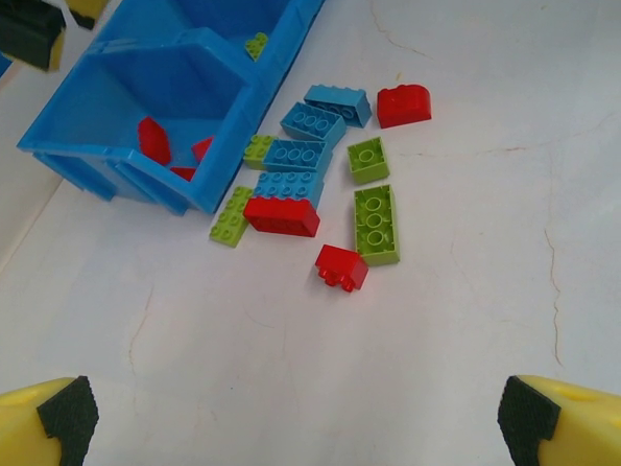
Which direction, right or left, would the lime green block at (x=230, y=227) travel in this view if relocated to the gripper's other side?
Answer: right
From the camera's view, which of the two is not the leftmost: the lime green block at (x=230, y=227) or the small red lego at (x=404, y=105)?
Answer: the small red lego
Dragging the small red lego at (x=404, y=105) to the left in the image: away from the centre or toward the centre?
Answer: toward the centre
